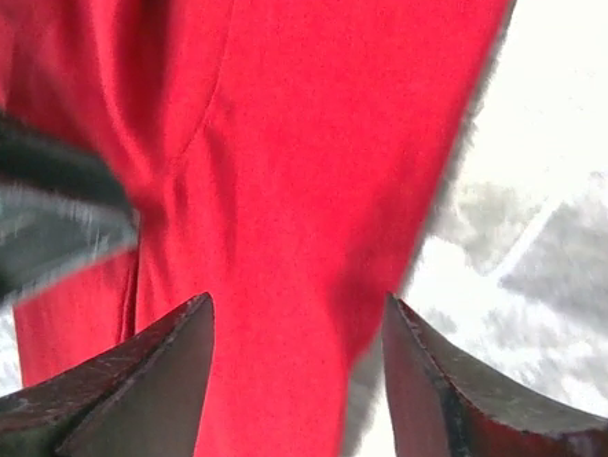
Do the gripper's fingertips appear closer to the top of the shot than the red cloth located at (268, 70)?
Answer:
No.
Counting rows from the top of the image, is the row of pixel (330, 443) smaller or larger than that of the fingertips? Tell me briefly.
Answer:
The row number is larger for pixel (330, 443).
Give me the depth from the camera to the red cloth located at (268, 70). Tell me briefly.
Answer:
It's roughly 171 mm from the lens.
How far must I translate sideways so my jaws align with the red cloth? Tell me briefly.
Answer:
10 mm left or so.
